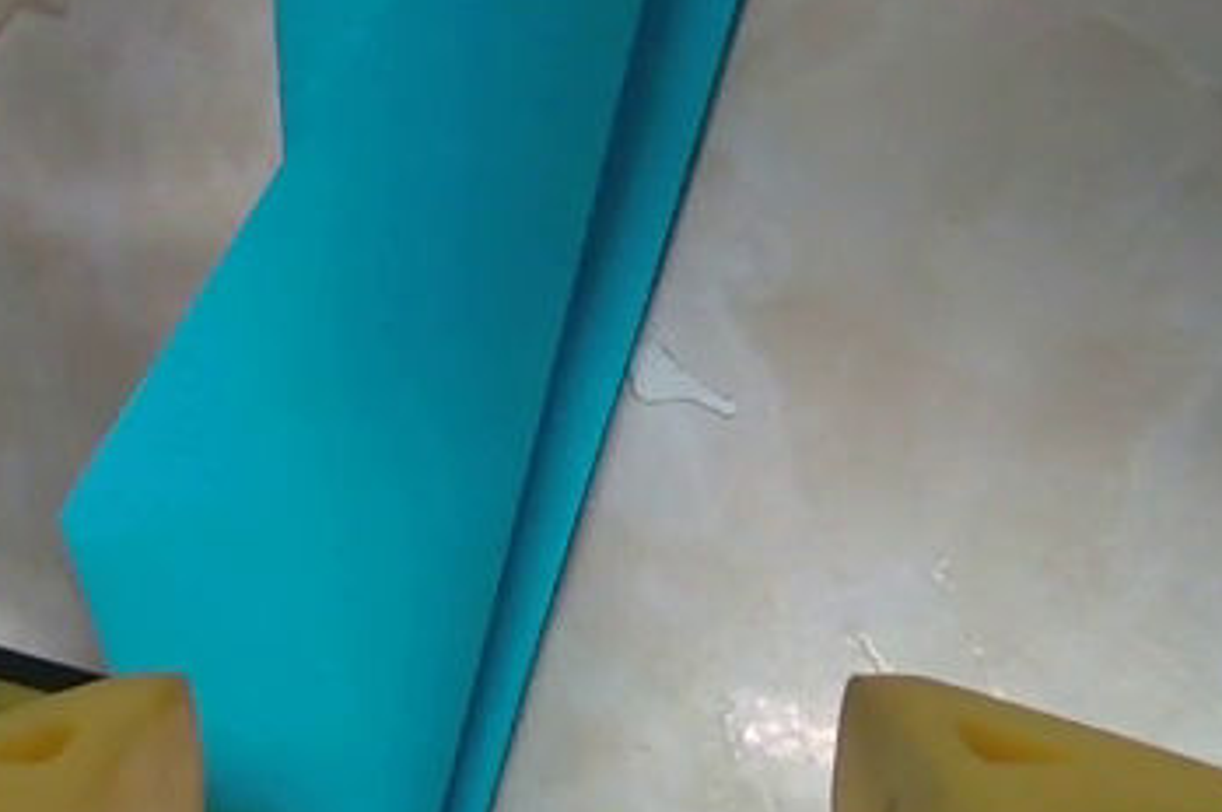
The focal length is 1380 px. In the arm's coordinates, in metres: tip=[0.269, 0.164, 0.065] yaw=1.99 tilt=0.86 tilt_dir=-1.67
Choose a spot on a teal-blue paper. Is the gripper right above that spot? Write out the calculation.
Teal-blue paper: at (320, 523)
Going straight down, the gripper lands at: (924, 564)
Error right in the image ≈ -0.054 m
Error up in the image ≈ 0.000 m
Image right, in the arm's axes = (cos(yaw), sin(yaw)) = (cos(1.99), sin(1.99)) = (-0.407, 0.913)
Image up, in the arm's axes = (-sin(yaw), cos(yaw)) = (-0.913, -0.407)
Move = error right * image right + error up * image up = -0.054 * (-0.407, 0.913) + 0.000 * (-0.913, -0.407) = (0.022, -0.049) m
New position = tip + move = (0.269, 0.164) + (0.022, -0.049) = (0.291, 0.115) m
Length of the move = sqrt(0.022^2 + (-0.049)^2) = 0.054 m
Lined up (within 0.02 m)? 0.054 >= 0.02, so no
